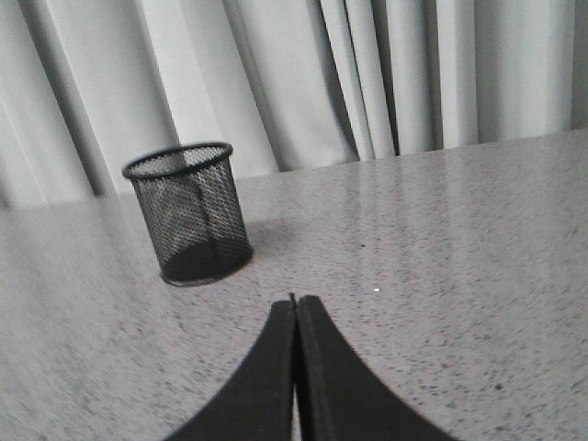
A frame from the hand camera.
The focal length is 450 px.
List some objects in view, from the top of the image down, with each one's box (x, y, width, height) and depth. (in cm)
white curtain: [0, 0, 588, 208], 61.9 cm
black mesh pen holder: [122, 142, 131, 144], 34.0 cm

